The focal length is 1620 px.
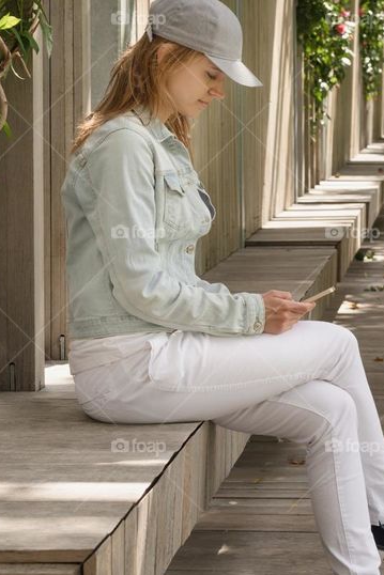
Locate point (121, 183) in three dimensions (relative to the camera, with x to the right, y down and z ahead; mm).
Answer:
(-147, -217, 3380)

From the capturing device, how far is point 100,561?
2570 mm

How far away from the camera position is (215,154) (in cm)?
683

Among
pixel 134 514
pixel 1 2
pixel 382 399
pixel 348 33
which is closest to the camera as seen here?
pixel 134 514

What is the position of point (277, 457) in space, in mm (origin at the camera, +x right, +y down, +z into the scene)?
(302, 599, 5754)

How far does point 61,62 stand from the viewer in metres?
4.34

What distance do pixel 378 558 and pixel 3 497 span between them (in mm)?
1046

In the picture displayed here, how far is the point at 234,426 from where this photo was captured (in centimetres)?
369

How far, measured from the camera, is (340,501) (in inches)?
140

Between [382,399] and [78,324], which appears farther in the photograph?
[382,399]

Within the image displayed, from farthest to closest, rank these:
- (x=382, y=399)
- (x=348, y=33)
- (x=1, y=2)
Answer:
(x=348, y=33), (x=382, y=399), (x=1, y=2)

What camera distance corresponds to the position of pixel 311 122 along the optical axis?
1211 cm

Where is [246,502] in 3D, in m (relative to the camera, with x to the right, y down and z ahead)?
(0.17, 0.66, 5.04)

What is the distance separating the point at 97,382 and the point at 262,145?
5419mm

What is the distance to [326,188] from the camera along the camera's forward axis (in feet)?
40.1

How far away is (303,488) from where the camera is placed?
5.22 m

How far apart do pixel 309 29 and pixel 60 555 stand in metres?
9.51

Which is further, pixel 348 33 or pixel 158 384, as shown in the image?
pixel 348 33

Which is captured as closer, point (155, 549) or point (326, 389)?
point (155, 549)

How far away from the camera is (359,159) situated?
1666 cm

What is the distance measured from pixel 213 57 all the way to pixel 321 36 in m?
8.56

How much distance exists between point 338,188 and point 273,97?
2.77 metres

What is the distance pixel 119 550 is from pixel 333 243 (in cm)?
524
